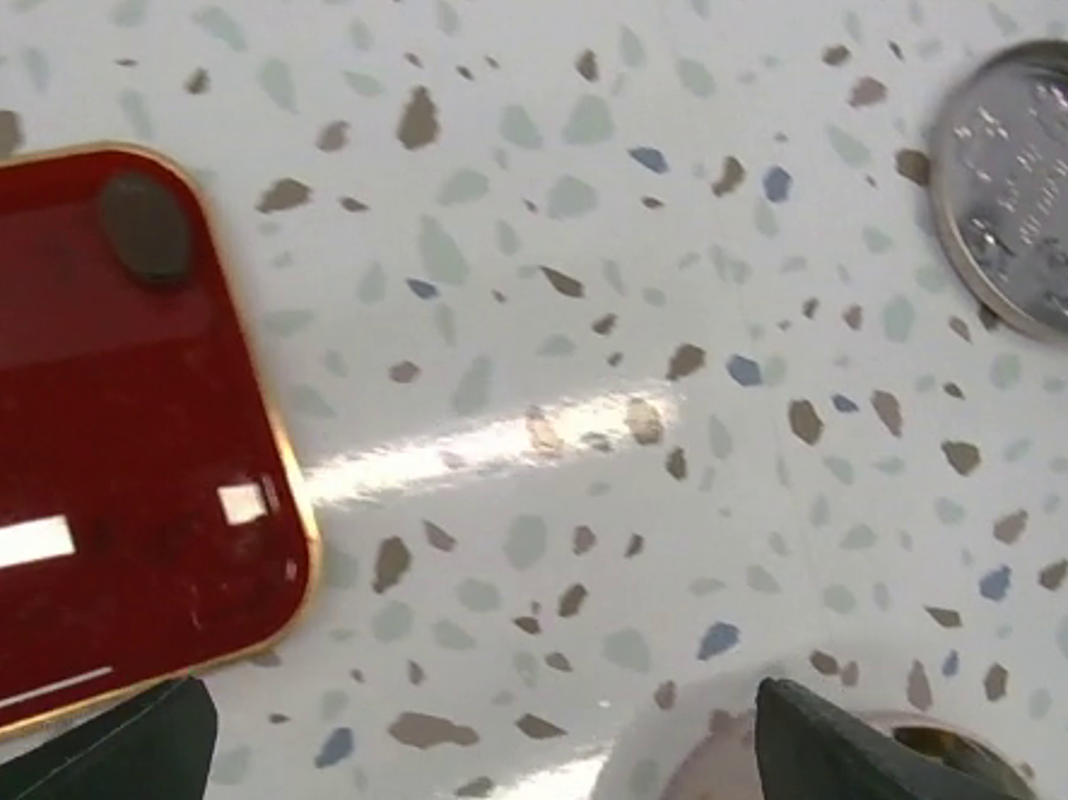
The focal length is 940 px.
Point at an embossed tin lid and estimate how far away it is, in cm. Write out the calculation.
Position in the image: (1059, 179)
Edge pixels: (1060, 42), (1060, 338)
Size in pixels = 338 - 42 = 296 px
Actual size ~ 13.7 cm
Distance = focal length * actual size / size in pixels = 940 * 13.7 / 296 = 43.5 cm
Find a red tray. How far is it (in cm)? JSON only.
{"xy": [25, 509], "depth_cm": 29.4}
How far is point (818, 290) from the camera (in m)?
0.39
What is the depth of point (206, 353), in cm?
31.3
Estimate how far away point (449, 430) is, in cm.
33.8
